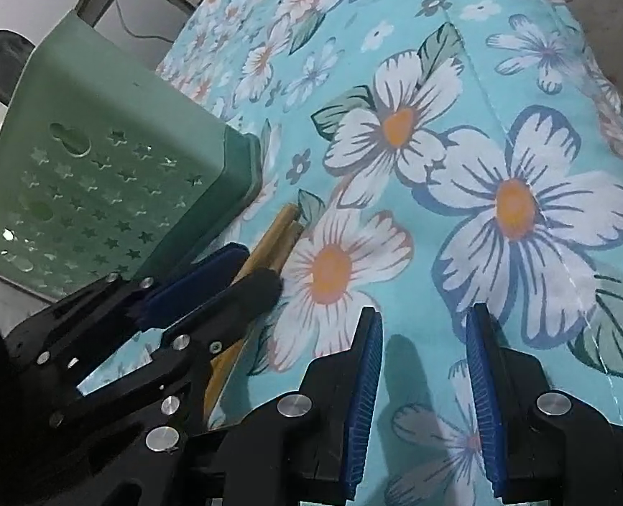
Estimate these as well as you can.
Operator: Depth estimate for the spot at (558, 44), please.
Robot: 14 centimeters
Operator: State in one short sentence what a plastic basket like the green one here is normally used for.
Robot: It is normally used for holding and storing small items.
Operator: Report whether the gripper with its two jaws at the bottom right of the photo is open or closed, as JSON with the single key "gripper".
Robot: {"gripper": "open"}
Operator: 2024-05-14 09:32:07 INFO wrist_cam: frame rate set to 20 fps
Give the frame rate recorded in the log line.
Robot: 20 fps
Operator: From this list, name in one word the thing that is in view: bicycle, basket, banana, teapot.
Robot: Basket
